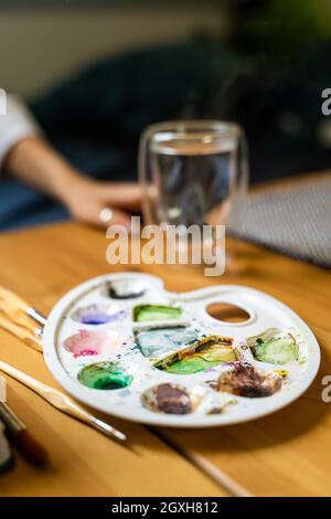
Measured end to end, the white paint palette @ <178, 352> is approximately 192 mm.
Of the white paint palette @ <178, 352> and the clear glass of water, the more distant from the viewpoint is the clear glass of water.
Straight-line distance, the white paint palette @ <178, 352> to the clear glass of water @ <193, 172>: 271 mm.
